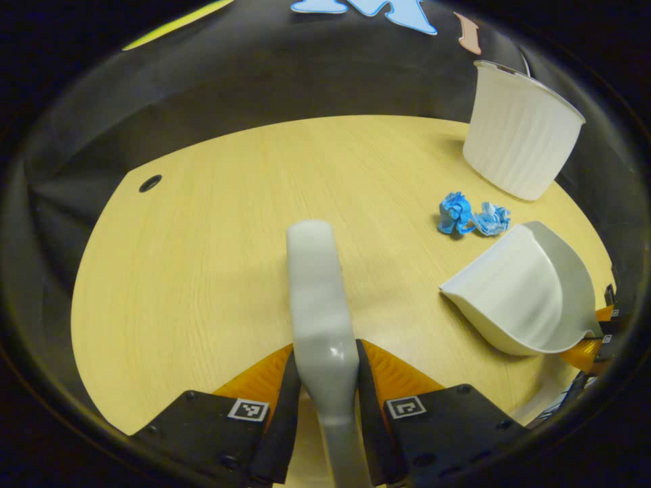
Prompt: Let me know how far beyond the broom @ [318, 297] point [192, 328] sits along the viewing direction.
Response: roughly 1.0 in

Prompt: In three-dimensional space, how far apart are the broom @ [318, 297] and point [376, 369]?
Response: roughly 2.4 in

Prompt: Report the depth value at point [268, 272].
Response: roughly 7.6 in

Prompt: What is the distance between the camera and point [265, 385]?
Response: roughly 3.3 in

